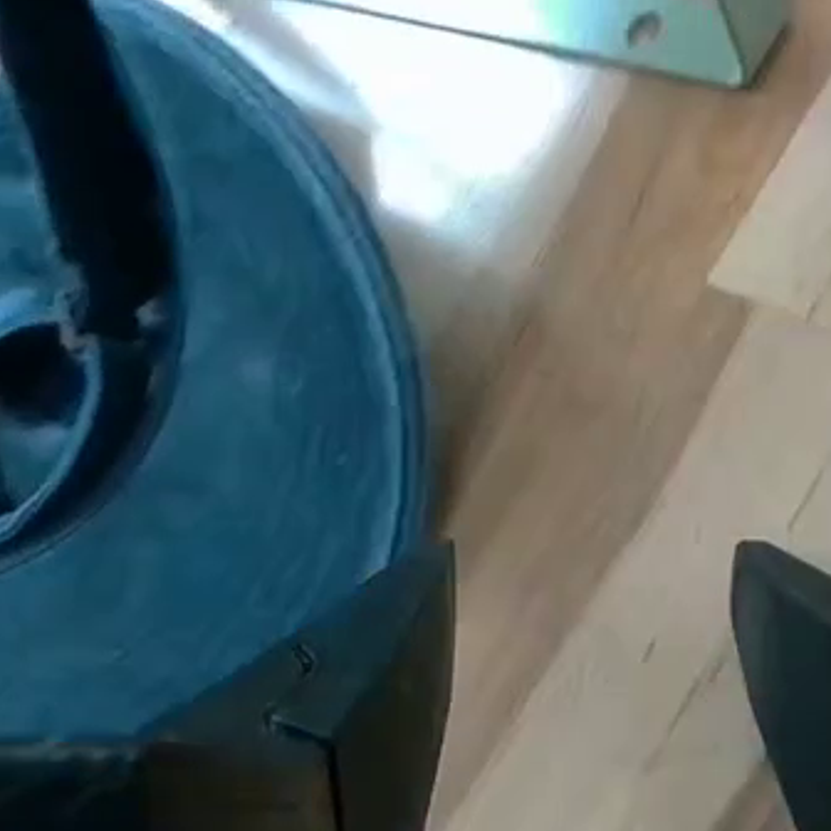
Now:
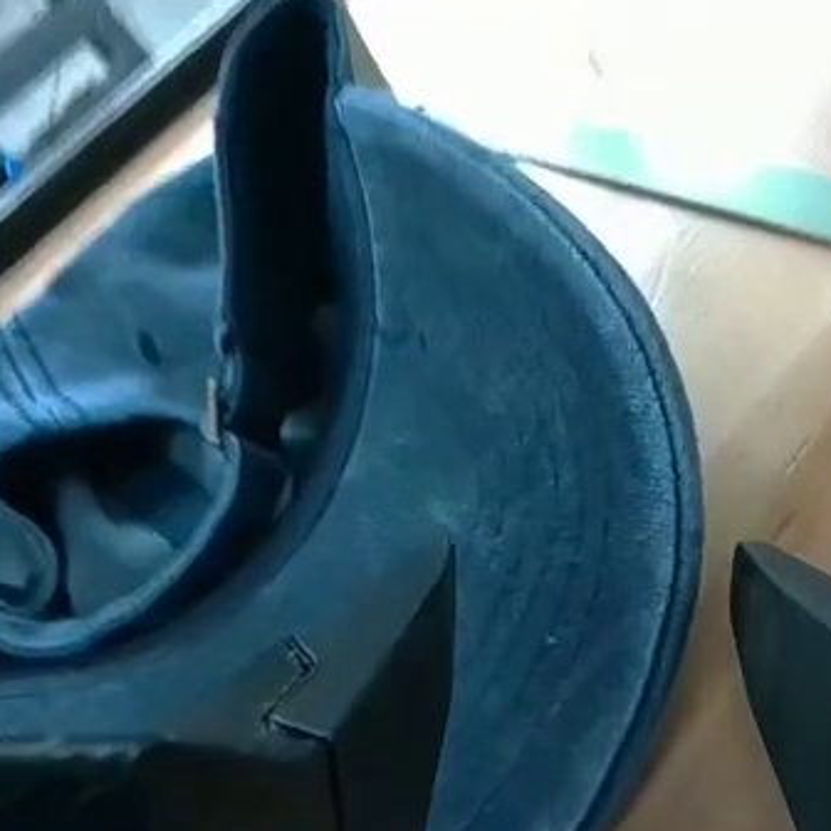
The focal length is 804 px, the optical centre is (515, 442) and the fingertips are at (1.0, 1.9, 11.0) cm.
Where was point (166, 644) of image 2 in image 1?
[79, 516]
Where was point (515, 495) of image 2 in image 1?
[301, 351]
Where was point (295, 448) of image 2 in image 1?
[150, 334]
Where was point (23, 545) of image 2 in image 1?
out of view
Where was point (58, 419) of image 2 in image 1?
out of view
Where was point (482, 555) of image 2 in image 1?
[288, 399]
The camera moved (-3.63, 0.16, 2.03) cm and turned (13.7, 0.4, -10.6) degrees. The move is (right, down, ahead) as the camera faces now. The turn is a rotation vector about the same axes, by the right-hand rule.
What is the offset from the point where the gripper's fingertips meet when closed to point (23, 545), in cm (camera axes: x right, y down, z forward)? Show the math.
Match in image 1: out of view, so can't triangulate
Estimated depth ≈ 18.8 cm
Right of the camera = (x - centre x) · depth / focal length = (23 - 515) · 18.8 / 804 = -11.5 cm
Down from the camera = (y - centre y) · depth / focal length = (545 - 442) · 18.8 / 804 = 2.4 cm
From the fingertips = (right, down, depth) - fingertips = (-11.5, 2.4, 18.8) - (1.0, 1.9, 11.0) = (-12.5, 0.5, 7.8) cm
Between the fingers? no
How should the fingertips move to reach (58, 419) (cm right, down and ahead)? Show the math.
Match in image 1: out of view, so can't triangulate
Estimated depth ≈ 20.0 cm
Right of the camera = (x - centre x) · depth / focal length = (58 - 515) · 20.0 / 804 = -11.4 cm
Down from the camera = (y - centre y) · depth / focal length = (419 - 442) · 20.0 / 804 = -0.6 cm
From the fingertips = (right, down, depth) - fingertips = (-11.4, -0.6, 20.0) - (1.0, 1.9, 11.0) = (-12.4, -2.5, 9.0) cm
Between the fingers? no
